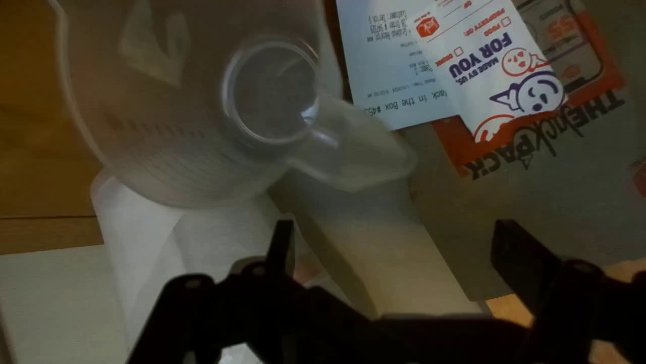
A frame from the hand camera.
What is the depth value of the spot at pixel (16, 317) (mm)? Around 807 millimetres.
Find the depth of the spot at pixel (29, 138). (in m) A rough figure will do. Roughly 0.25 metres.
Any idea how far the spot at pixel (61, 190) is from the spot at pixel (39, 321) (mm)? ~682 millimetres
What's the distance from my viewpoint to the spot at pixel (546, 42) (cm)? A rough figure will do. Maybe 27 centimetres.
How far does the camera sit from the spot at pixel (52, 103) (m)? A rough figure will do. The camera is 0.24 metres from the spot at pixel (52, 103).
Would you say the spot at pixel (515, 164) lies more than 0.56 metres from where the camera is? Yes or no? no
